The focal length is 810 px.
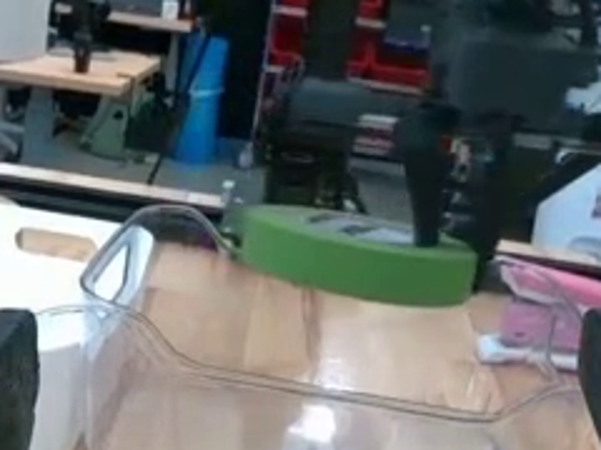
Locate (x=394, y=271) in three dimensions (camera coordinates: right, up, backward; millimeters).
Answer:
(43, -21, -386)

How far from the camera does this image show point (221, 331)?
59.1cm

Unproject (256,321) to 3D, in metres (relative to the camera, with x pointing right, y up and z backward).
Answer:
(-0.034, -0.073, -0.618)

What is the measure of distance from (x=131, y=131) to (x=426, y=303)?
135.94 inches

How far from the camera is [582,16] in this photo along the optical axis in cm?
36.2

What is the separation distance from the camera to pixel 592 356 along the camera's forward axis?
110 mm

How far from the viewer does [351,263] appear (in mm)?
383

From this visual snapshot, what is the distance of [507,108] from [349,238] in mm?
94

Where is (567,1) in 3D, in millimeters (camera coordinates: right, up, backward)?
(116, 98, -359)

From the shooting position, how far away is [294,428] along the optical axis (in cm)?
48.1

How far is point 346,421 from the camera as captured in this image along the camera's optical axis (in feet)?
1.631

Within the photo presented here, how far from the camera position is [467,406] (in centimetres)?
54.6

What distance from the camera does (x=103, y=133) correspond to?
11.815 feet

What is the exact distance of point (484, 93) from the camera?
0.372 metres
